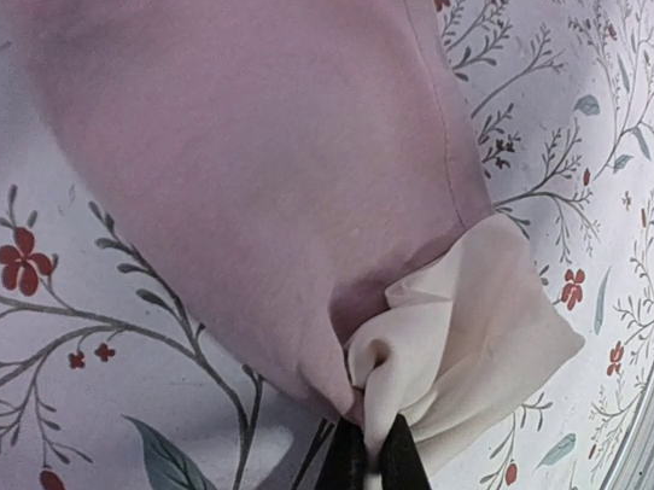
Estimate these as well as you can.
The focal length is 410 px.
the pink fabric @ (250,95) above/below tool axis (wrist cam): up 0.077 meters
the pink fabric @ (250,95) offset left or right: left 0.025 meters
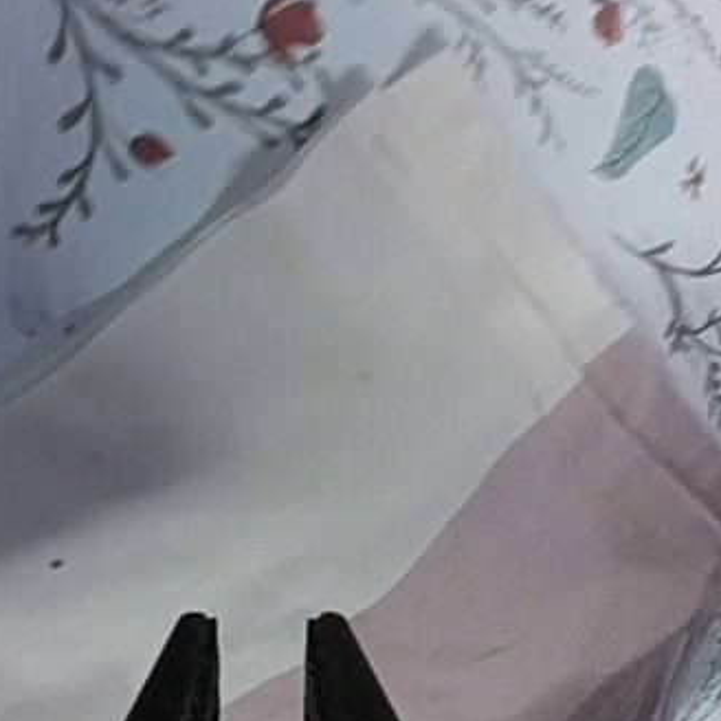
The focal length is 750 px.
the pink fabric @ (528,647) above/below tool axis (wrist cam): down 0.066 meters
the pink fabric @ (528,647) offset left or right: right 0.065 meters
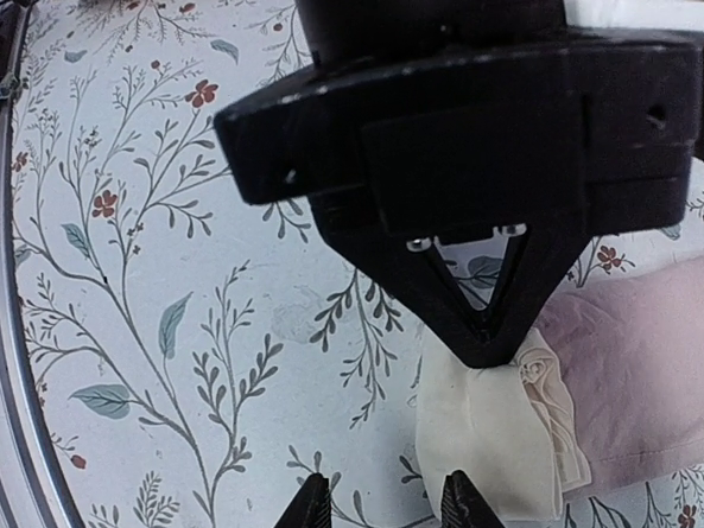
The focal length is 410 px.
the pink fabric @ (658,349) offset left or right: right 0.128 meters
